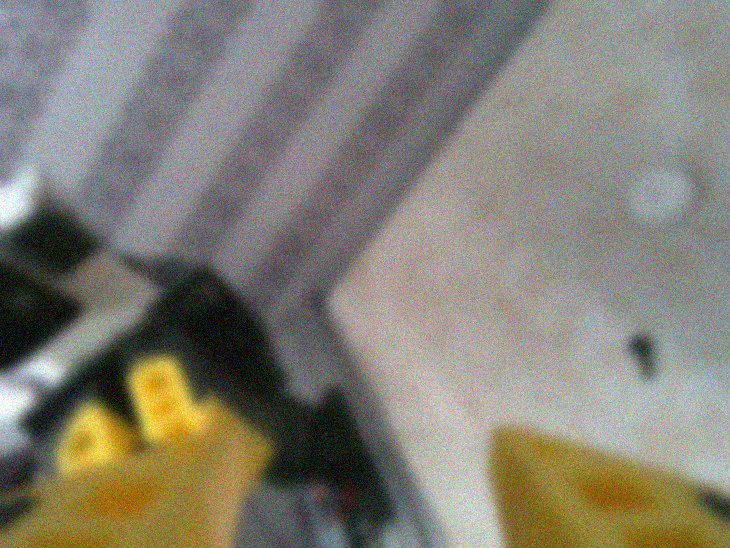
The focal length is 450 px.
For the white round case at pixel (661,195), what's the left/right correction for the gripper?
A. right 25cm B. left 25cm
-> A
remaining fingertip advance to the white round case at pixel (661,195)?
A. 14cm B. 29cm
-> B
